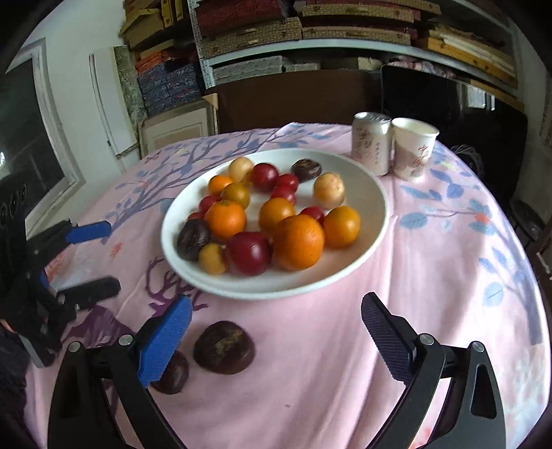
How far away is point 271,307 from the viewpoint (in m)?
0.172

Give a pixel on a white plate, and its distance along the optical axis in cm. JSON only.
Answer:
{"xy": [376, 193], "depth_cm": 21.4}

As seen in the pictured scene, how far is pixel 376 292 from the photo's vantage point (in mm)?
165

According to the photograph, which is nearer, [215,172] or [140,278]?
[140,278]

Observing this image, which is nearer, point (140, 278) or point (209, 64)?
point (140, 278)

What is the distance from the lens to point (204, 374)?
0.441ft

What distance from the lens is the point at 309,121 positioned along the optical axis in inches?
37.47

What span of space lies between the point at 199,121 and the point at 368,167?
1086mm

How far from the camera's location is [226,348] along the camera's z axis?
0.129 metres

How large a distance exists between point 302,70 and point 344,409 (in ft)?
3.923

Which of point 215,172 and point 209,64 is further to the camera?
point 209,64

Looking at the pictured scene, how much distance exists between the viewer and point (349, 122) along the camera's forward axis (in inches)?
35.23

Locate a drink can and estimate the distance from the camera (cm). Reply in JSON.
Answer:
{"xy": [373, 143], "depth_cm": 25.5}

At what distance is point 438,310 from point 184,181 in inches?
16.81

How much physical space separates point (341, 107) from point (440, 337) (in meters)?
1.033

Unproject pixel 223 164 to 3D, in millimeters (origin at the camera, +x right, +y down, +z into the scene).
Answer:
(-84, -111, 311)

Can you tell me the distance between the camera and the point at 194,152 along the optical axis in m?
0.474

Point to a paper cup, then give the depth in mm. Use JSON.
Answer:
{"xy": [414, 149], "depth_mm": 231}

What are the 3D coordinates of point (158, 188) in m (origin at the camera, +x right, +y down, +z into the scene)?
(-0.235, -0.094, 0.367)

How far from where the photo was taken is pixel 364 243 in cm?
17.3
